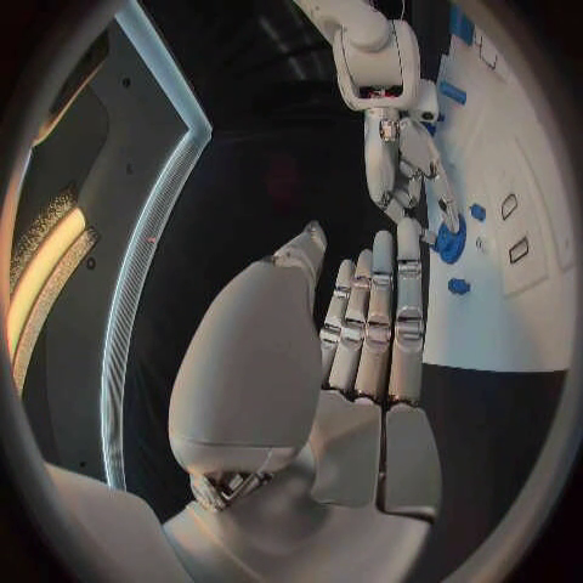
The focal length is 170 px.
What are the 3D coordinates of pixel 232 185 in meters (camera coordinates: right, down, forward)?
(-0.399, -0.552, 0.936)

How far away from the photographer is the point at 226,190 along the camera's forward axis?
0.94 meters

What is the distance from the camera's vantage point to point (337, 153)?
0.79 m

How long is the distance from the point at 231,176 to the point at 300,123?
57.5 centimetres

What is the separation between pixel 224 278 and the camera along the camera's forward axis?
784 mm

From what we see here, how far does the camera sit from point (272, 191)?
83.4 cm

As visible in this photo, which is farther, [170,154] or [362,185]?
[170,154]

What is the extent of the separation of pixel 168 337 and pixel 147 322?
0.29 meters

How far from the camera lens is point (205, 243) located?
34.55 inches

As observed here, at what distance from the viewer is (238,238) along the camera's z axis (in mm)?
818

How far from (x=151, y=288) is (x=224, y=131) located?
1.27 meters

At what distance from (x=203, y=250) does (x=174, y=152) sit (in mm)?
1005

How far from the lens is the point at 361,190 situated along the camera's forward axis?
706 mm

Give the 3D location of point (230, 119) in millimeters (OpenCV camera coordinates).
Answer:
(-640, -1375, 1222)

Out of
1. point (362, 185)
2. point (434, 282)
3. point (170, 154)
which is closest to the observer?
point (434, 282)

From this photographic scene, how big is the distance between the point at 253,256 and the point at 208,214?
475 millimetres

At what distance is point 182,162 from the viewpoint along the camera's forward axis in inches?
43.73

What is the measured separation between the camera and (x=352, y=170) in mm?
742

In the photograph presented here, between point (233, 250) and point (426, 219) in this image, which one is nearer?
point (426, 219)

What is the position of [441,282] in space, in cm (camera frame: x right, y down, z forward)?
(23.1, -1.2, 19.8)

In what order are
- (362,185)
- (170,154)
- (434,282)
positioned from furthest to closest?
(170,154) > (362,185) > (434,282)

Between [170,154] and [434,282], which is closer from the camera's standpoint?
[434,282]

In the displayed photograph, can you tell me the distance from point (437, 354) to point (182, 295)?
1.09m
